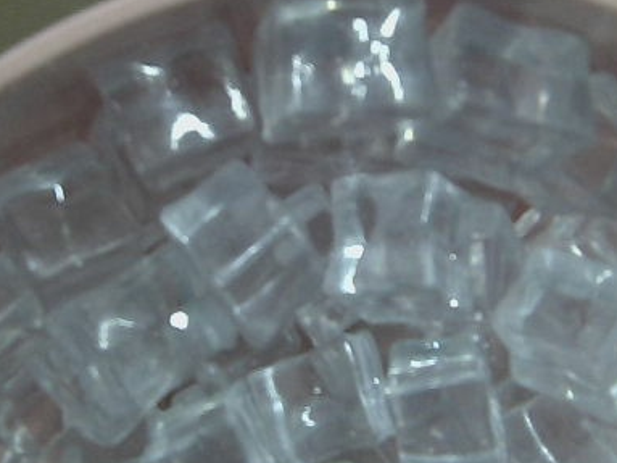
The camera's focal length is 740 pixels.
**Estimate the camera's range to point <337, 436>. In mm, please. Roughly is fine.**
152 millimetres

**Guess how far point <50, 184> is from the lens. In mm, please. Roughly is fine.**
125 millimetres

**In this picture, how far from the camera is point <255, 54> (mm)? Roughly is fine.**
114 millimetres

**please estimate depth for point <268, 418>
In mm, please. Roughly is fine.**
149 millimetres

